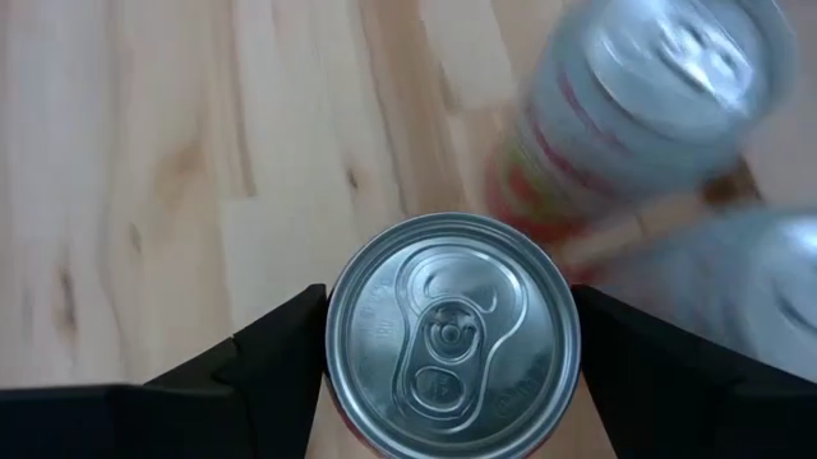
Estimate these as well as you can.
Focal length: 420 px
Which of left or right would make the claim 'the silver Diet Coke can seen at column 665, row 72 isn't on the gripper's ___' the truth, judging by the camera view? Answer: Left.
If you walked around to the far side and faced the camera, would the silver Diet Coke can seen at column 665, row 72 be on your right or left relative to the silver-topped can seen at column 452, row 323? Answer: Left.
